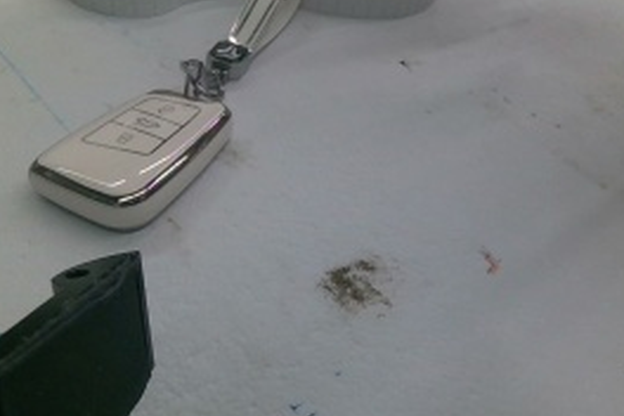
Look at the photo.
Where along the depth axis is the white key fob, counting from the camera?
168 millimeters

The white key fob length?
68 millimeters

